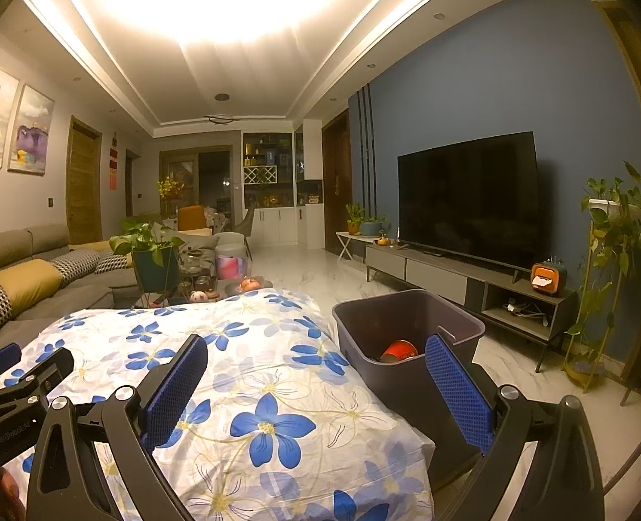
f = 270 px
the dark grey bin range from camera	0.57 m
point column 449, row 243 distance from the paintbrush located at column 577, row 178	can't see any paintbrush
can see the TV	true
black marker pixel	not visible
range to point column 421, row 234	2.22 m
